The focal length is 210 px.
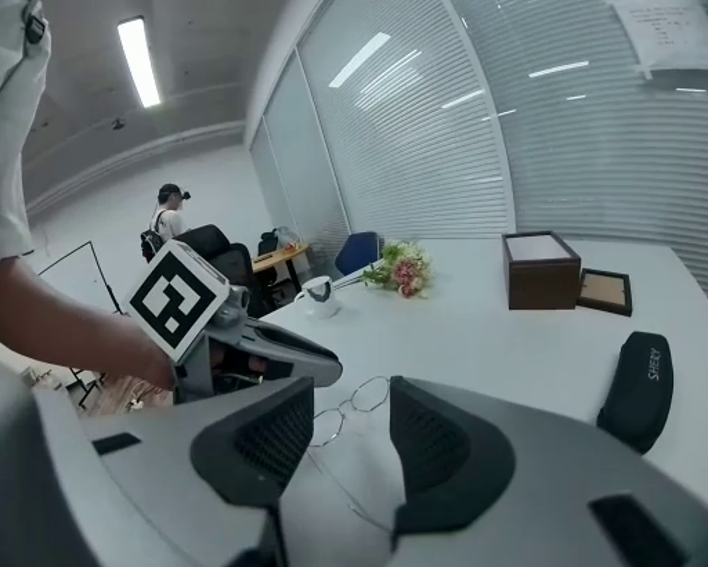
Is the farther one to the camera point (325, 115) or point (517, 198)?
point (325, 115)

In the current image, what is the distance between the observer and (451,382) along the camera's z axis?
25.3 cm

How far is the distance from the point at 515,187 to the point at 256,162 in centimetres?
353.4

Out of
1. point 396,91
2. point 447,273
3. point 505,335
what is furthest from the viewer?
point 396,91

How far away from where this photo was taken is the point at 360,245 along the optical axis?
1386mm

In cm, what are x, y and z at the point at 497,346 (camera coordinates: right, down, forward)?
(21.9, 9.7, 27.9)

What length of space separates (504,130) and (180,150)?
422.5 centimetres

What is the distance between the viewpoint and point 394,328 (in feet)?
1.342

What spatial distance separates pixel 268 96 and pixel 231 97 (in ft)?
4.501

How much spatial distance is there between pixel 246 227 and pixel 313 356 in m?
3.665

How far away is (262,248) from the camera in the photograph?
318.0 cm

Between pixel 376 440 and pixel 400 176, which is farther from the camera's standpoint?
pixel 400 176

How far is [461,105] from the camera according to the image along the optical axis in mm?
606

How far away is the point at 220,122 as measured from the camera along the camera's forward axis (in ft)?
7.899

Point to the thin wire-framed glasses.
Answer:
[369,397]

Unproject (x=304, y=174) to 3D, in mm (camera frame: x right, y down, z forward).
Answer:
(-468, -1036, 1827)

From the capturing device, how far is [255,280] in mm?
1106

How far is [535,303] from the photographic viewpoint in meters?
0.307
